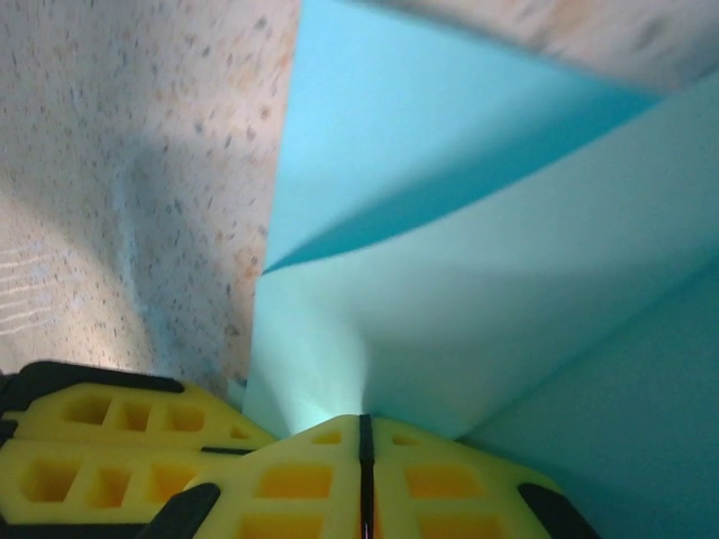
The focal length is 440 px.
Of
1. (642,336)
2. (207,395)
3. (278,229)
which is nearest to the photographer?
(642,336)

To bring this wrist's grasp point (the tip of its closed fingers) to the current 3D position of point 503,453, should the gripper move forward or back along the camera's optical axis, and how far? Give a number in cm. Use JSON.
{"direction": "back", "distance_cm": 2.0}

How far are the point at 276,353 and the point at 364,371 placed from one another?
0.03 metres

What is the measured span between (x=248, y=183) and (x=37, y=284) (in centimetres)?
24.1

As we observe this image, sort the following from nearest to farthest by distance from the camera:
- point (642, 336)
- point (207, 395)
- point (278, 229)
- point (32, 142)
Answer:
point (642, 336) < point (278, 229) < point (207, 395) < point (32, 142)

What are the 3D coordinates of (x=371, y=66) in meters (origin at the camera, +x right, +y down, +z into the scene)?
(0.002, -0.033, 0.071)

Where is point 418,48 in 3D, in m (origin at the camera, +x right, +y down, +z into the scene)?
(0.008, -0.033, 0.064)

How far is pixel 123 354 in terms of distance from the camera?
0.19m

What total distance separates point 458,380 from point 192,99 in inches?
3.55

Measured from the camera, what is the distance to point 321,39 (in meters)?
0.08

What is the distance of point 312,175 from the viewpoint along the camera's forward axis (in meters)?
0.09

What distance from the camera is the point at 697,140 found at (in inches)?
1.79

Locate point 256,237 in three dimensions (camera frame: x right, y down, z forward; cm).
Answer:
(-2.5, -0.9, 10.4)

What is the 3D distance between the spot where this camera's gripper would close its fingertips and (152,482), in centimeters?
4.9

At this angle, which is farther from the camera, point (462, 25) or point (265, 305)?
point (265, 305)

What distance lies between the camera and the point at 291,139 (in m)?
0.09

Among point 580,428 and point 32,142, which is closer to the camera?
point 580,428

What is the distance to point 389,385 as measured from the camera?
0.278 feet

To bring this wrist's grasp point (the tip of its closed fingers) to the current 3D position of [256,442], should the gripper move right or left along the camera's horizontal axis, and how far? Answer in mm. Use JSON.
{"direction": "left", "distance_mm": 29}

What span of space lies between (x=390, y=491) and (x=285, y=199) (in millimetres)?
59

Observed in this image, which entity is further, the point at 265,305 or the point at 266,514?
the point at 265,305

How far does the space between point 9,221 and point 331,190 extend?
0.939ft

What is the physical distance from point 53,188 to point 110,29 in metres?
0.10

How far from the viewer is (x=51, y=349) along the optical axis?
0.943ft

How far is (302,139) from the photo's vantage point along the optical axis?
8.5 cm

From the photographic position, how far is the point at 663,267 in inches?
2.01

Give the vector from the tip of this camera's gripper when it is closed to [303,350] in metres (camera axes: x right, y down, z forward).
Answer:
(-0.014, -0.017, 0.007)
